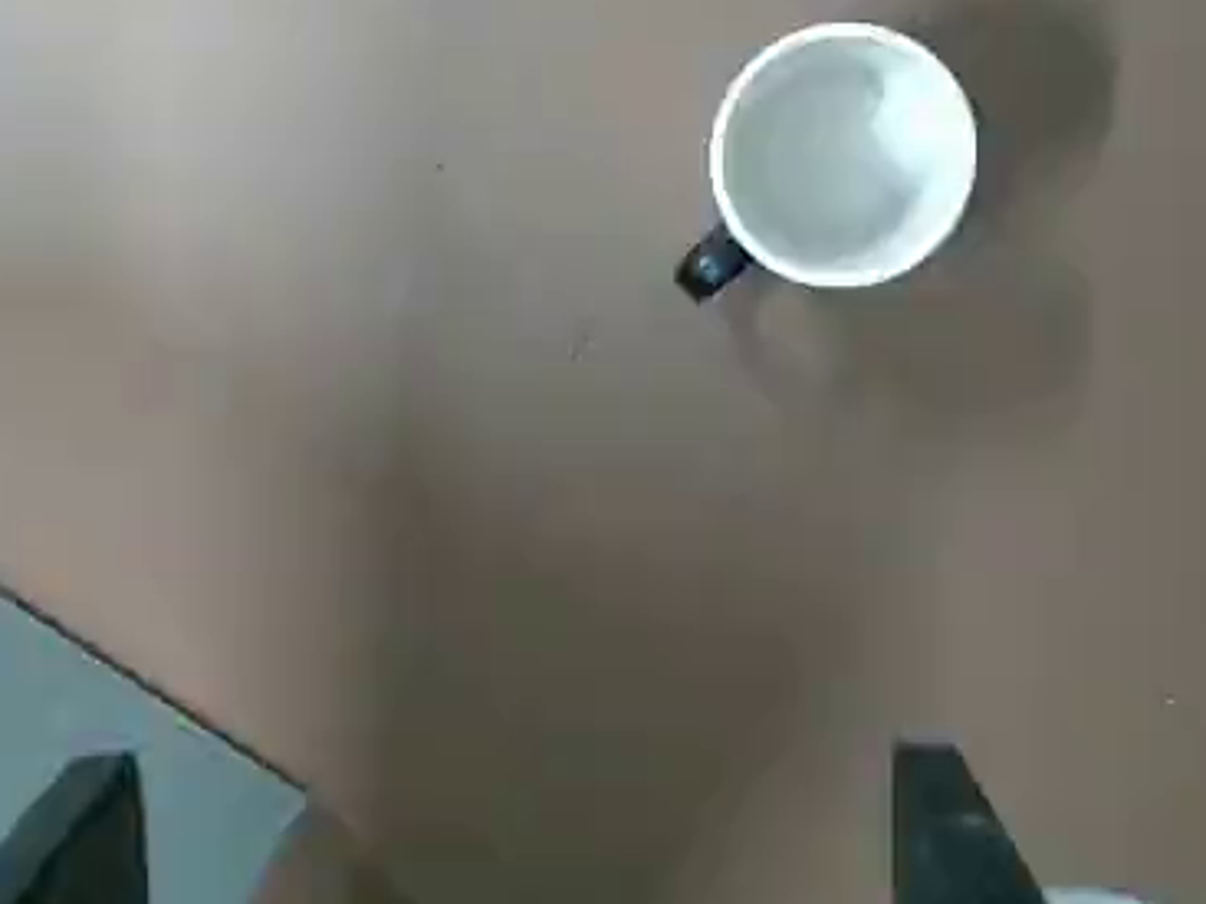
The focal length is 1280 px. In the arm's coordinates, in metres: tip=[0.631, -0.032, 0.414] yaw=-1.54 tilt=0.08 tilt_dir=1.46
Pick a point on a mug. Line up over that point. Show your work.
Mug: pixel (846, 126)
Where the gripper would land: (658, 342)
Offset right in the picture: about 0.080 m
Offset up in the picture: about 0.092 m
Picture right, in the arm's axes = (cos(yaw), sin(yaw)) = (cos(-1.54), sin(-1.54)) = (0.031, -1.000)
Picture up, in the arm's axes = (-sin(yaw), cos(yaw)) = (1.000, 0.031)
Move = offset right * picture right + offset up * picture up = 0.080 * (0.031, -1.000) + 0.092 * (1.000, 0.031) = (0.094, -0.077) m
Target = tip + move = (0.631, -0.032) + (0.094, -0.077) = (0.725, -0.109) m
Distance to move = sqrt(0.094^2 + (-0.077)^2) = 0.122 m
Already lined up (within 0.02 m)? 0.122 >= 0.02, so no
